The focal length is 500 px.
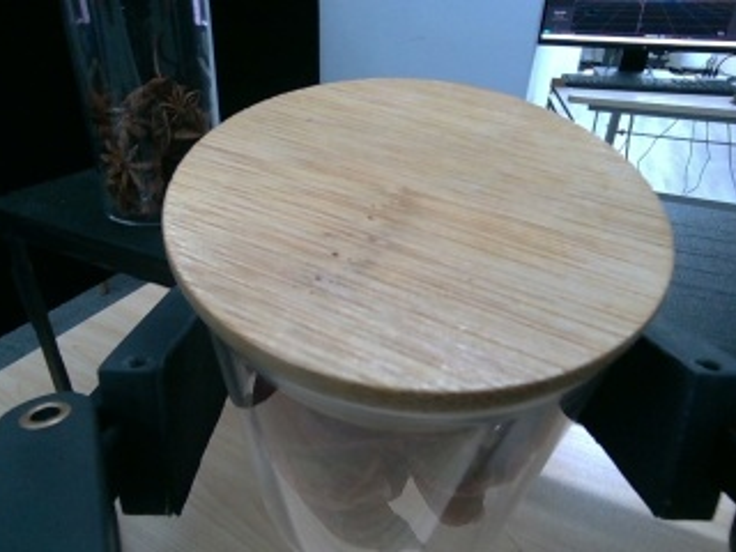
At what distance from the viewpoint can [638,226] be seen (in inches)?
2.74

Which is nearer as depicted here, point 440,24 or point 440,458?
point 440,458

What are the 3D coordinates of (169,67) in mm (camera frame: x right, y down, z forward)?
(-90, -94, 224)

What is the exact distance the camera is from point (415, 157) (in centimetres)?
8.0

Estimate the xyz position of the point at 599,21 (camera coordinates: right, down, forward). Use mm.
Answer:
(818, -902, 1796)

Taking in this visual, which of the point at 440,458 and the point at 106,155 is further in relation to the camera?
the point at 106,155

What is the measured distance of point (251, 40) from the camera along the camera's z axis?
1405mm

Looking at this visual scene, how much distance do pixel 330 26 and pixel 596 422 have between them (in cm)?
214.2

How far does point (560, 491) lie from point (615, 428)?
0.877 feet

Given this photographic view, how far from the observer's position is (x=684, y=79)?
4.991 feet

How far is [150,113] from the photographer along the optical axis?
226 mm

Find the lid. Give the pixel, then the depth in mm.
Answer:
[417, 231], 67 mm

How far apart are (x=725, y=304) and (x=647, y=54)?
6.356 ft

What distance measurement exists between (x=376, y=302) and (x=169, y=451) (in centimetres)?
3.8

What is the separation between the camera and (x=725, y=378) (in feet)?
0.227

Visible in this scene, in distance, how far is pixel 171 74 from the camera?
0.738ft

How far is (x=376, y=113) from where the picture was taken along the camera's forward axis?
8.9cm

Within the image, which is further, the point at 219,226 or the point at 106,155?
the point at 106,155
